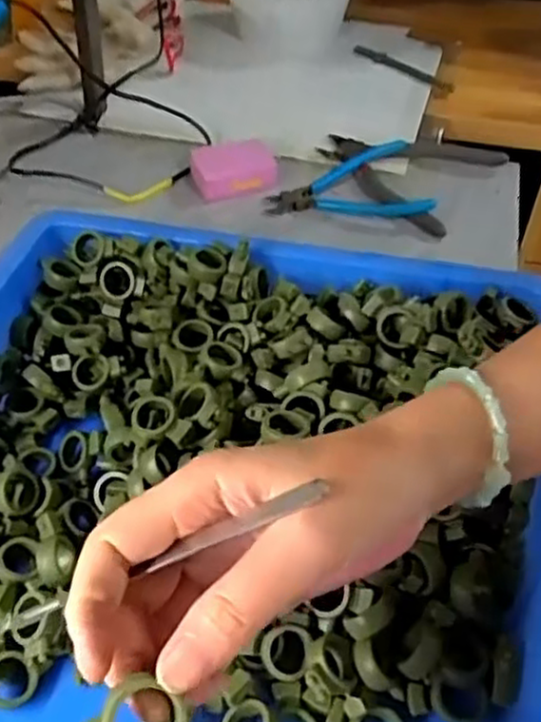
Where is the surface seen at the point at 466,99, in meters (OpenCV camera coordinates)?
(0.215, -0.288, 0.800)

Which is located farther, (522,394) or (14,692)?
(14,692)

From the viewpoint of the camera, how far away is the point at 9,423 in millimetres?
456

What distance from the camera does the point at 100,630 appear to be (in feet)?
0.76

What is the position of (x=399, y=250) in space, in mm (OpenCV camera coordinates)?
(118, -101, 661)

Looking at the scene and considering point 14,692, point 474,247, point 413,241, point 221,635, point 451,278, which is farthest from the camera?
point 474,247

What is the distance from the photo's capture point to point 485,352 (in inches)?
15.96

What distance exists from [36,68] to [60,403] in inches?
21.14

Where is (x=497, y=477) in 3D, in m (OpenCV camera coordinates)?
(0.095, 0.049, 0.304)

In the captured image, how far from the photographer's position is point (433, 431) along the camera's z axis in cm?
28.1

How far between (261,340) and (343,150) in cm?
34.4

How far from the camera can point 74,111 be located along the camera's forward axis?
810 mm

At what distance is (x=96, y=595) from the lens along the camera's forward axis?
0.781ft

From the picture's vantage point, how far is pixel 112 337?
0.48m

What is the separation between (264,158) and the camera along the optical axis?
0.71m

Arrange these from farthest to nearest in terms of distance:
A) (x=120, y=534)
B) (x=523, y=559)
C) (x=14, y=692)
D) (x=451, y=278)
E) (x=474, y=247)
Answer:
(x=474, y=247) → (x=451, y=278) → (x=523, y=559) → (x=14, y=692) → (x=120, y=534)

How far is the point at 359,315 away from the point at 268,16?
1.855 feet

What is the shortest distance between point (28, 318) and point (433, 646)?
0.34 metres

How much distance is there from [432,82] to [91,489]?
623 millimetres

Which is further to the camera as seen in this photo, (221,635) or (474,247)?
(474,247)

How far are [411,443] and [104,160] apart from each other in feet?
1.89

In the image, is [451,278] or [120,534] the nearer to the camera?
[120,534]

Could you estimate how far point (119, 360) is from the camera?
1.532 feet
